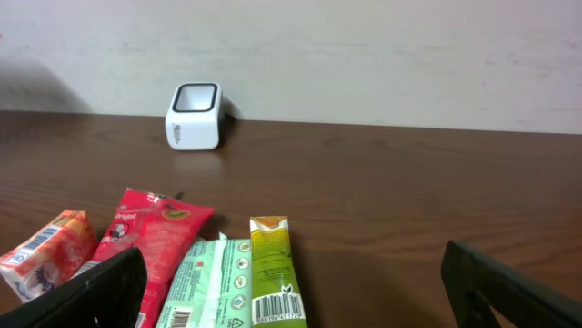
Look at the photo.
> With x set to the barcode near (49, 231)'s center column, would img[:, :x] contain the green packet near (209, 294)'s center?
No.
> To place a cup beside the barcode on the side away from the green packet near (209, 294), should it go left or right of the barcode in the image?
Left.
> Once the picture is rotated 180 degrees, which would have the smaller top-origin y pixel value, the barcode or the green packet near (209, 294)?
The green packet.
